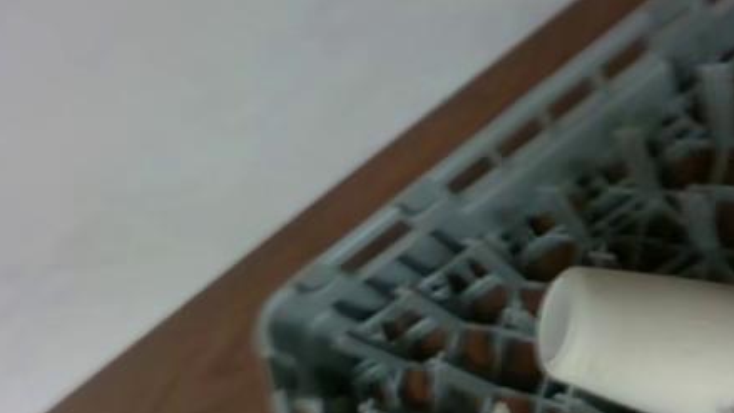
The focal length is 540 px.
Input: From this vantage point, how far off is point (141, 403)? Tell me briefly.
Output: Looks like 59.2 cm.
Input: Taking depth into account, what's the distance between point (229, 211) and point (535, 201)? Tell me briefly.
Output: I get 29.7 cm.
Input: what depth is point (22, 20) at
Tell me briefly.
Output: I'd estimate 36.8 cm.
Input: what's the real distance point (22, 20) to point (141, 403)
Tell me briefly.
Output: Around 40.6 cm, point to point.
Input: Estimate the extra distance from the camera to point (229, 211) compared with point (632, 189). Tell me briefly.
Output: Roughly 18.5 cm farther from the camera.
Input: depth from camera for point (535, 201)
Tell me briefly.
Output: Maybe 39.2 cm.
Input: i need the depth for point (641, 321)
Tell me briefly.
Output: Its depth is about 23.3 cm.
Input: Compute the depth of point (611, 62) in camera coordinates. Tell me briefly.
Output: Maybe 33.2 cm.
